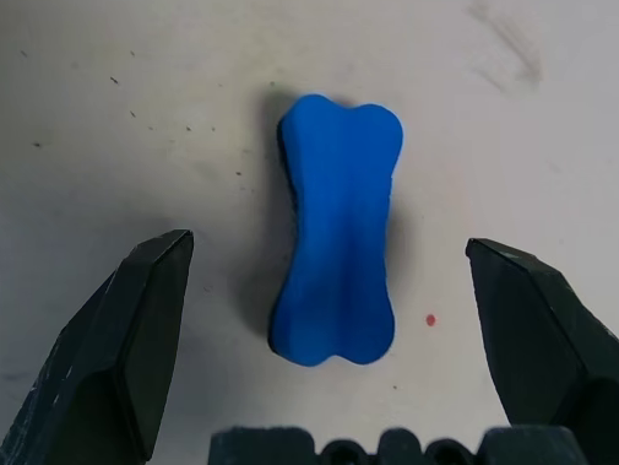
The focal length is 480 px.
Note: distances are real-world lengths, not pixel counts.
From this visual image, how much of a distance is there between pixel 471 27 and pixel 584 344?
0.350ft

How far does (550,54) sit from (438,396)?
0.371 ft

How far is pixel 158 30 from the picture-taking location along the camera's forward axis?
0.125m

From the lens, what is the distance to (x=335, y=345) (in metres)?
0.124

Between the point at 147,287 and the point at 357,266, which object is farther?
the point at 357,266

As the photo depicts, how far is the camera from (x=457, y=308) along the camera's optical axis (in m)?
0.143

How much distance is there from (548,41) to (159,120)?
0.409ft

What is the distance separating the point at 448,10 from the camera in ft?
0.485

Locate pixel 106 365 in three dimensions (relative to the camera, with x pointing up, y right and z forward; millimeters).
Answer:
(-21, -32, 75)

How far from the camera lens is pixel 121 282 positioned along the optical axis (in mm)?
90

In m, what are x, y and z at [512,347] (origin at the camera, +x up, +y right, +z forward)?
(-0.024, 0.042, 0.101)

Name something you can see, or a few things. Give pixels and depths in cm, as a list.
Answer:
- small blue bone-shaped eraser (340, 245): 12.5 cm

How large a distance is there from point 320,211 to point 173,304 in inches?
1.71

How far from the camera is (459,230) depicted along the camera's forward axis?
0.468 ft

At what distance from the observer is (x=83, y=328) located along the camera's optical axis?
8.1 centimetres

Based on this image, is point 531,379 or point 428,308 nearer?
point 531,379

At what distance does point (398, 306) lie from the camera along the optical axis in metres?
0.139

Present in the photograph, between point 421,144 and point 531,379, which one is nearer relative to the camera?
point 531,379
